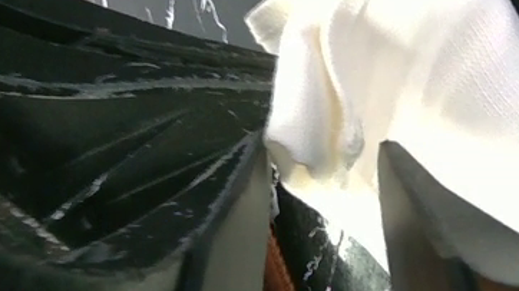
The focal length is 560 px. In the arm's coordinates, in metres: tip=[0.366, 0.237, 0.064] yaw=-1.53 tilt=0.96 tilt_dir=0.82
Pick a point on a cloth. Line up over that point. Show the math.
Cloth: pixel (400, 45)
Going straight down, the gripper lands at: (338, 141)
Offset right in the picture ≈ 0.007 m
Offset up in the picture ≈ 0.026 m
Picture right, in the arm's axes = (cos(yaw), sin(yaw)) = (cos(-1.53), sin(-1.53)) = (0.041, -0.999)
Picture up, in the arm's axes = (-sin(yaw), cos(yaw)) = (0.999, 0.041)
Move = offset right × picture right + offset up × picture up = 0.007 × (0.041, -0.999) + 0.026 × (0.999, 0.041) = (0.026, -0.006) m
Target = tip + move = (0.366, 0.237) + (0.026, -0.006) = (0.392, 0.231) m
Length of the move = √(0.026² + (-0.006)²) = 0.027 m
Lined up before moving (within 0.02 m)? 0.027 ≥ 0.02, so no
